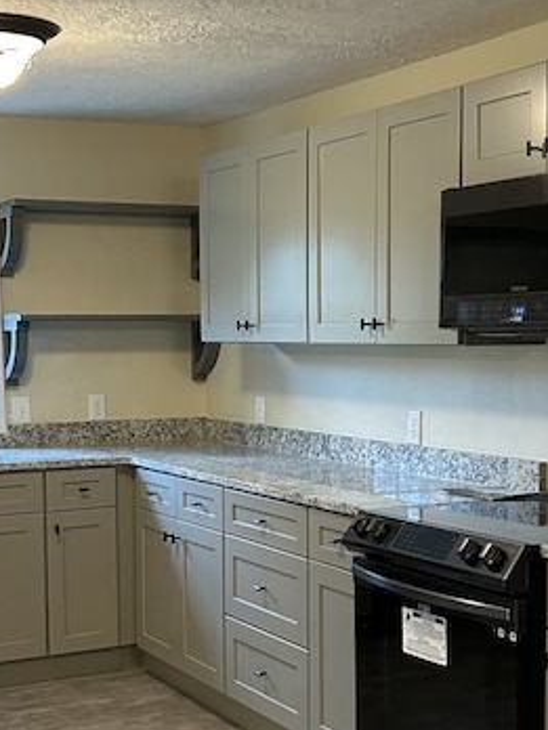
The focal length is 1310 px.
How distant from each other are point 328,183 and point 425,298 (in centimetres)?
71

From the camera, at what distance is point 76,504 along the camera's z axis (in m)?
5.28

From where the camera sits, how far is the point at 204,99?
5.28 metres

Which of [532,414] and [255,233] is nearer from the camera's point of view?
[532,414]

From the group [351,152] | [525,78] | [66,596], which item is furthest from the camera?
[66,596]

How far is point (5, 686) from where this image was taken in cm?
523

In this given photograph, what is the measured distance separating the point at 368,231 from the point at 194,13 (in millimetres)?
903

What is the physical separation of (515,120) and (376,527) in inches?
45.7

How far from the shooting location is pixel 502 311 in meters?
3.50

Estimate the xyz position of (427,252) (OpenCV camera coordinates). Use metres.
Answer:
(0.46, -0.33, 3.93)

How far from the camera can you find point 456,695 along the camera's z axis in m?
3.27

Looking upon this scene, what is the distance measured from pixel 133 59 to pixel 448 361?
1450mm

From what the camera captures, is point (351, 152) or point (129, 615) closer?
point (351, 152)

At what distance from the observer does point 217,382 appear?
19.9 feet

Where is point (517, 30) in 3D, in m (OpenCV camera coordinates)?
(0.74, -1.01, 4.03)

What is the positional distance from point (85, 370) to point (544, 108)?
3012 millimetres

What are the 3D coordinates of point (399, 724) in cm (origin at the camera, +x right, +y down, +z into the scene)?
(34, 98, 350)

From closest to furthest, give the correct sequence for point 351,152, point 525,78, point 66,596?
point 525,78
point 351,152
point 66,596

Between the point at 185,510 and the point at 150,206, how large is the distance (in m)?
1.51

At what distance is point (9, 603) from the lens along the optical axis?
16.9ft

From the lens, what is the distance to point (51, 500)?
522cm

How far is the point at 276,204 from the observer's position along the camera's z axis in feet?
15.7

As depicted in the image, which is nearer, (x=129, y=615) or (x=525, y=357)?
(x=525, y=357)
